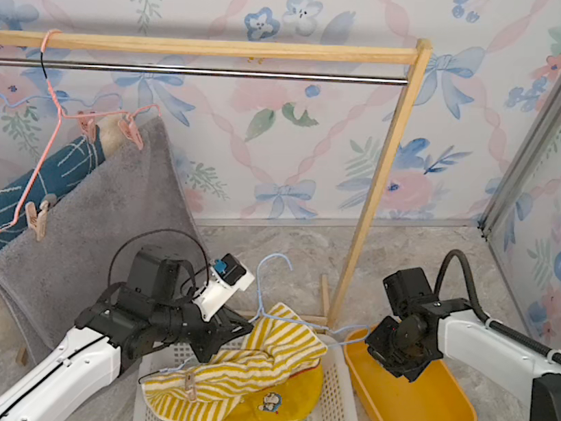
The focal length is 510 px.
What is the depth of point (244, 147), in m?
1.113
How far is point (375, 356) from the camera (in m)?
0.874
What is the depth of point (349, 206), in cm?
124.5
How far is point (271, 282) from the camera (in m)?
1.126
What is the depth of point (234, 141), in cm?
109.7
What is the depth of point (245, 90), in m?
1.016
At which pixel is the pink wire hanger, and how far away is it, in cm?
(17, 220), 65.5 cm
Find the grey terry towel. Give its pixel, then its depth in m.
(135, 200), 0.850 m
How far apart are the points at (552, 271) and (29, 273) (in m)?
1.009
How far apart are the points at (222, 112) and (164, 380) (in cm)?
56.5
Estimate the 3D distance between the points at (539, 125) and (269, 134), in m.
0.546
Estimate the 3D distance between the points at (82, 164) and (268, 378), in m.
0.450
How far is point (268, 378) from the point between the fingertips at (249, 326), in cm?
9.1
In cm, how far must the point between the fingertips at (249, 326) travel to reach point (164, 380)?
15.8
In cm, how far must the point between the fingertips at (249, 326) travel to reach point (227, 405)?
16.0
